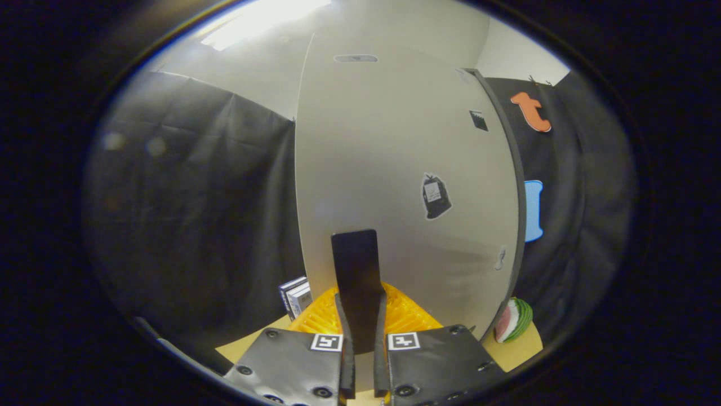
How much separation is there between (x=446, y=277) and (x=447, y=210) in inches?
2.90

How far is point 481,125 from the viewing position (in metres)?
0.163

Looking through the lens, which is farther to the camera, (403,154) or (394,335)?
(403,154)

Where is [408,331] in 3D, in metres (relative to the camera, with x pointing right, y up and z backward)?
(0.021, -0.069, -0.072)

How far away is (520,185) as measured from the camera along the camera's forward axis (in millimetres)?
165

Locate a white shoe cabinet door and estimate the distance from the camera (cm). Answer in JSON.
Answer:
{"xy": [394, 168], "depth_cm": 14.8}

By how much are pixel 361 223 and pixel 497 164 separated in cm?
16.8

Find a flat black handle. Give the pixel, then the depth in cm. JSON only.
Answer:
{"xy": [355, 256], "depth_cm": 11.8}

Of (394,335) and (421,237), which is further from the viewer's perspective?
(421,237)

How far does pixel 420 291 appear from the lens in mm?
151

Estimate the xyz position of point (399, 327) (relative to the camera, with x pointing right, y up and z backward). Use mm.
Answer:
(17, -70, -77)

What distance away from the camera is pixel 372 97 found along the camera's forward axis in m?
0.146

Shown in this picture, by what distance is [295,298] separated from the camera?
161mm

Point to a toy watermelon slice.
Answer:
(513,320)

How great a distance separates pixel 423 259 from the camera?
0.495 ft

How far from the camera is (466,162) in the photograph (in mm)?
159

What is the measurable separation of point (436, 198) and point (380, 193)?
5.1cm

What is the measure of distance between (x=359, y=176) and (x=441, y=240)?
0.315 feet

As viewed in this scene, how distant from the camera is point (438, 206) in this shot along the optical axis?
154 mm
